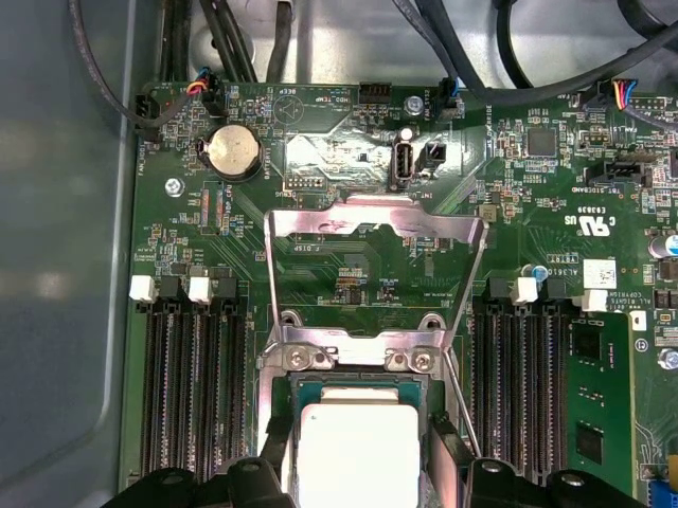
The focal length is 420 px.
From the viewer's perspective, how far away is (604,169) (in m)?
0.16

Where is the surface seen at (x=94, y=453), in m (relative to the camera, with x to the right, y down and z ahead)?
(-0.085, 0.068, 0.146)

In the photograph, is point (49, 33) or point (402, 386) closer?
point (49, 33)

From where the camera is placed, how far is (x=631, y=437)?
12.8 centimetres

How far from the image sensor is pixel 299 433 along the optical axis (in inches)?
5.95

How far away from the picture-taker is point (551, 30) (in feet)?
0.61

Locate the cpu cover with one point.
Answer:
[367,213]

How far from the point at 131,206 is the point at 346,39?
0.383ft

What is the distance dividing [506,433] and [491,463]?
5.8 centimetres

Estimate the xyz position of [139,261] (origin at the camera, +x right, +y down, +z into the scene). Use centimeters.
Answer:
(-7.7, 0.1, 16.3)

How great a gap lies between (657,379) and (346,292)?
12.5cm

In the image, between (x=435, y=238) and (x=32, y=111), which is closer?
(x=32, y=111)

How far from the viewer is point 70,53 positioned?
0.423ft

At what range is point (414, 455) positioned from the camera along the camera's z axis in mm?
151

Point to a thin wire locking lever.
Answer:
[459,397]

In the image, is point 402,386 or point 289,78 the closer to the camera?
point 402,386

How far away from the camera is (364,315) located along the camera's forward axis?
0.16 meters

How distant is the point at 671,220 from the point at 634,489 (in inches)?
4.07

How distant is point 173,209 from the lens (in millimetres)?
165
